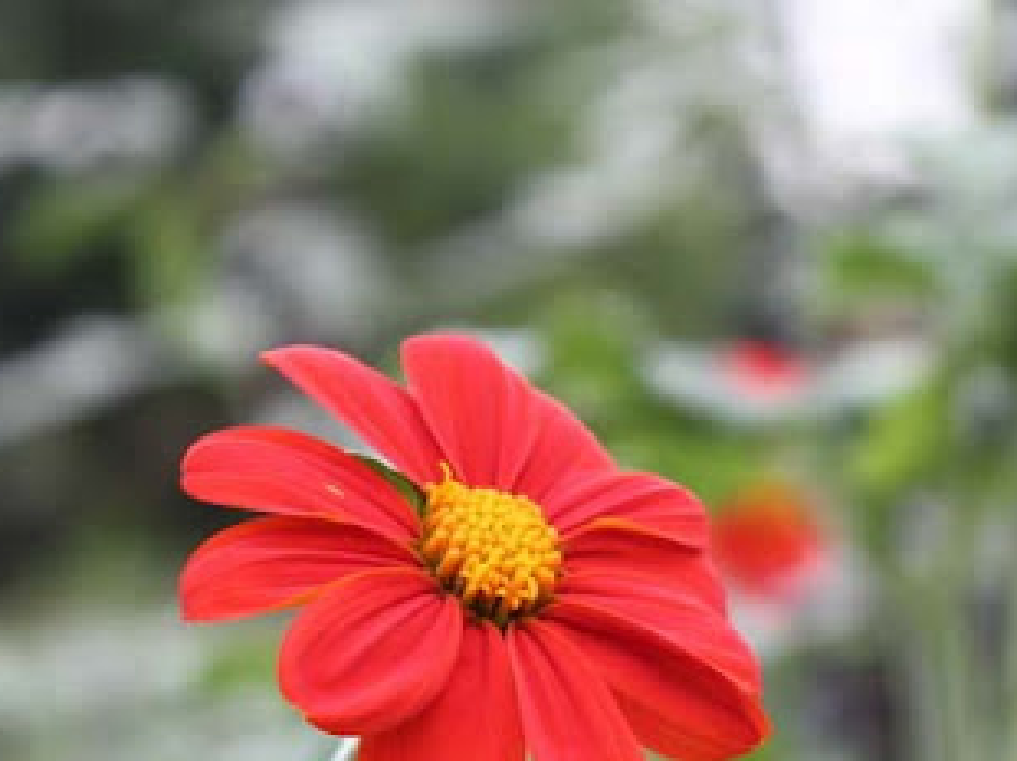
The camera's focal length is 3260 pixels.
Measured from the camera, the mexican sunflower at 477,598 is 38.0 cm away.
Seen from the camera, point 585,674 lies at a depth of 37.9 cm.
Looking through the camera, point 670,546 is about 40.5 cm away.
The distance between the lens and point 539,641 is 38.2 cm.
The camera is separated from point 355,539 by 38.2 cm.
The actual distance between point 355,539 and the mexican sunflower at 477,598 is close to 1.6 cm.
The segment joining point 670,546 and point 539,641 has a length of 3.1 cm.
